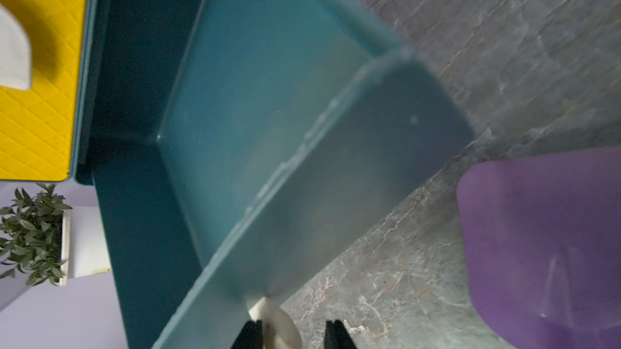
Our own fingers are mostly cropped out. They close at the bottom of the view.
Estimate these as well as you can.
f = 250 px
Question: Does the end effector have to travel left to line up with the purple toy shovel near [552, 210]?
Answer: No

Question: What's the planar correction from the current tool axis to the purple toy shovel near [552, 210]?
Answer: Right: 108 mm, up: 37 mm

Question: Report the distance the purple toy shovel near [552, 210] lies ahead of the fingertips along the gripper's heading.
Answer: 28 mm

